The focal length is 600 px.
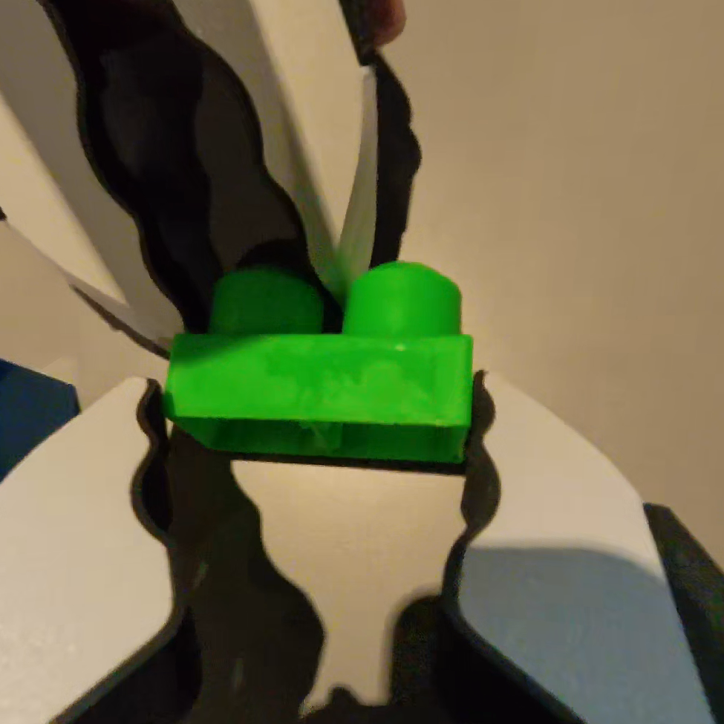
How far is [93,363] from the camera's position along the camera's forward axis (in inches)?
6.30

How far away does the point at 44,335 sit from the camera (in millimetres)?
163

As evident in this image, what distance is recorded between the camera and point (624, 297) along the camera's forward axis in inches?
6.16

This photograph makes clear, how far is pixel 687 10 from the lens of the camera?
175mm

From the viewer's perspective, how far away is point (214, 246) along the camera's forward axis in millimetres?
167

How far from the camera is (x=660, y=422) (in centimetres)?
14.8

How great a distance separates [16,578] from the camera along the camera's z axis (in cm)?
7.2
